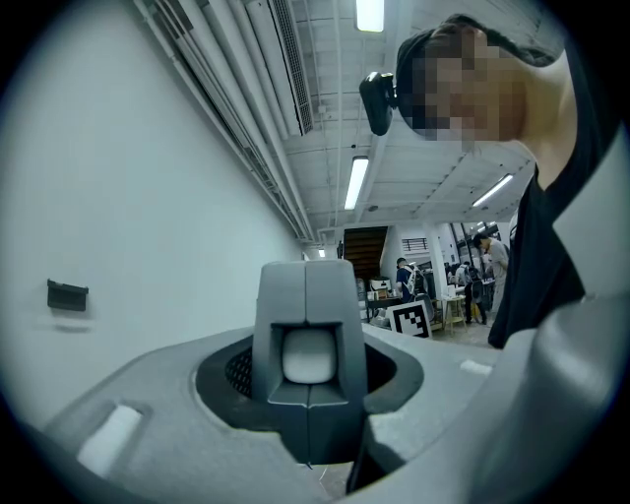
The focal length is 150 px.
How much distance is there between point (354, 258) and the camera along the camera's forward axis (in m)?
4.120

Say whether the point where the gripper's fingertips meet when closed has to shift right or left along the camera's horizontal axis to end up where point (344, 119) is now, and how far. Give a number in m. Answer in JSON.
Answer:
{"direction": "right", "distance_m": 0.389}

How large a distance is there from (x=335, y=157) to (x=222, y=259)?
1.928m

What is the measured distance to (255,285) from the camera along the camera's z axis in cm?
172.4

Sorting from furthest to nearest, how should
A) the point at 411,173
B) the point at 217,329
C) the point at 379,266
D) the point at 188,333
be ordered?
the point at 379,266, the point at 411,173, the point at 217,329, the point at 188,333

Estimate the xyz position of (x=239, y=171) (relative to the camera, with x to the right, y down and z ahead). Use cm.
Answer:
(-80.6, -89.4, 152.3)

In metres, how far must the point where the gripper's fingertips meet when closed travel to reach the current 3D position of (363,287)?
4.440

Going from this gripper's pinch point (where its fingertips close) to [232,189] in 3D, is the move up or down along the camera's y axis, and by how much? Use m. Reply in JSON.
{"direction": "up", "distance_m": 0.676}

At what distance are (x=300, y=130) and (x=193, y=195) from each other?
3.857ft

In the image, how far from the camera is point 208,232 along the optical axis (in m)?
1.057

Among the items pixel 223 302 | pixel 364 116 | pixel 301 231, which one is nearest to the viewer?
pixel 223 302

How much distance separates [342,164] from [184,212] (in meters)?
2.074

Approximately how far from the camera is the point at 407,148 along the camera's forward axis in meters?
1.655

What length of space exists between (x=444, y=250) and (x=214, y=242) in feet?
17.464

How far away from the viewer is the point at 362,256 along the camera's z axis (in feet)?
13.420

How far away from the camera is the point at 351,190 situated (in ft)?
6.925

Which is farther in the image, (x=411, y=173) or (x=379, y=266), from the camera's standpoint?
(x=379, y=266)

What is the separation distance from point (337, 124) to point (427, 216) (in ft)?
11.192

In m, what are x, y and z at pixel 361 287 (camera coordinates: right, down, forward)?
(1.524, 1.142, 4.114)

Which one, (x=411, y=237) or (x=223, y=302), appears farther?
(x=411, y=237)

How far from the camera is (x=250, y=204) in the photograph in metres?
1.772

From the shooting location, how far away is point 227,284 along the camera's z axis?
123.5cm

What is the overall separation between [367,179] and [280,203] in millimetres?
1484

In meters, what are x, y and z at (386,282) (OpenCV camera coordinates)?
(2.196, 0.951, 3.913)

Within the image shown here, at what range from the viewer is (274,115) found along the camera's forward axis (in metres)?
1.082

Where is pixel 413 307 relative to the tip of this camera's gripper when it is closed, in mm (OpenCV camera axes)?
(159, 41, 90)

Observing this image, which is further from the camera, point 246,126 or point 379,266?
point 379,266
